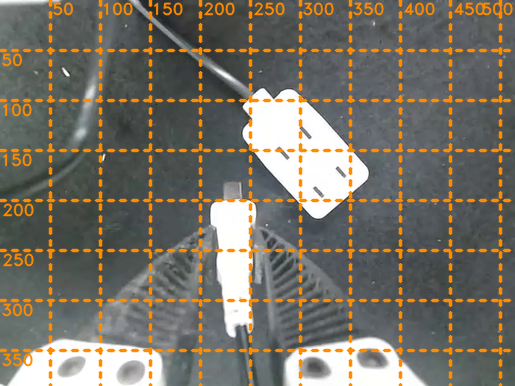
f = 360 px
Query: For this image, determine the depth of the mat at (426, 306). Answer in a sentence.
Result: The mat at (426, 306) sits 17.5 cm from the camera.
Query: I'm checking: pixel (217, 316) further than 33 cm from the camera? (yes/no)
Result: no
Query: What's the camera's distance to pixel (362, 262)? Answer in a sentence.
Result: Pixel (362, 262) is at a depth of 17.2 cm.
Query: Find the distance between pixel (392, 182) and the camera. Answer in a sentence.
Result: Along the camera's viewing axis, pixel (392, 182) is 16.6 cm out.
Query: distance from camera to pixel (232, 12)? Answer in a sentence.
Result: Looking through the camera, pixel (232, 12) is about 15.3 cm away.
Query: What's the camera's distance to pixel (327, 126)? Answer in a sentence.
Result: The range from the camera to pixel (327, 126) is 14.9 cm.
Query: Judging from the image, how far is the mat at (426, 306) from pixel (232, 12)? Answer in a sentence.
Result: The real-world distance between the mat at (426, 306) and pixel (232, 12) is approximately 16.0 cm.
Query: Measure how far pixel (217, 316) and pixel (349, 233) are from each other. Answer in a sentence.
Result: Pixel (349, 233) lies at a distance from pixel (217, 316) of about 7.4 cm.
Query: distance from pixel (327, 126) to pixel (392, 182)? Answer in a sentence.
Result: The distance from pixel (327, 126) to pixel (392, 182) is 4.3 cm.
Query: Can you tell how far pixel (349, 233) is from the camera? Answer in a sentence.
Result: Pixel (349, 233) lies at roughly 16.9 cm from the camera.
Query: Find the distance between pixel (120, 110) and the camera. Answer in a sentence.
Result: The z-distance from the camera to pixel (120, 110) is 16.0 cm.
